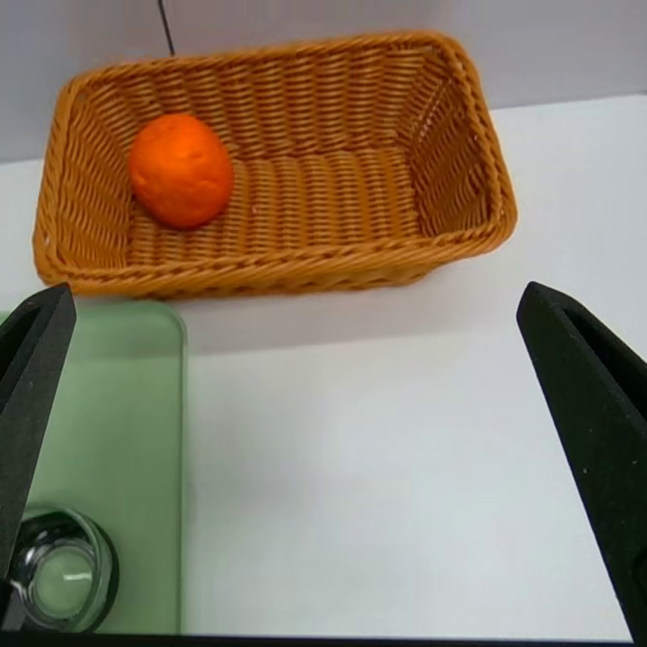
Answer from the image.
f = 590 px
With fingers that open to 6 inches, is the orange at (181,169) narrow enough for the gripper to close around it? Yes.
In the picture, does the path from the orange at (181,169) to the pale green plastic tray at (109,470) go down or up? Down.
